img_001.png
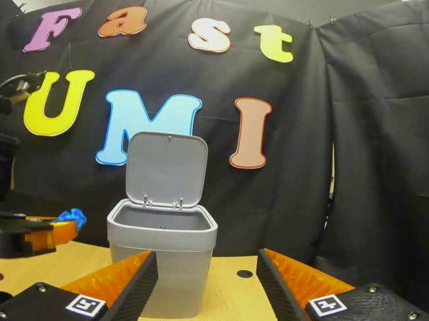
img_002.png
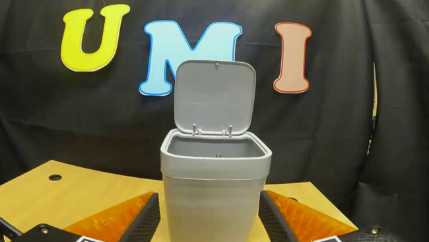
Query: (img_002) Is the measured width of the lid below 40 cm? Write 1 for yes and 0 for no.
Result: 1
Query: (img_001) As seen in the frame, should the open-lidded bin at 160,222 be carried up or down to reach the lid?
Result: up
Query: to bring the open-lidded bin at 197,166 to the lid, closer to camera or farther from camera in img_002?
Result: farther
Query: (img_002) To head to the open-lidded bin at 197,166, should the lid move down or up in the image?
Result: down
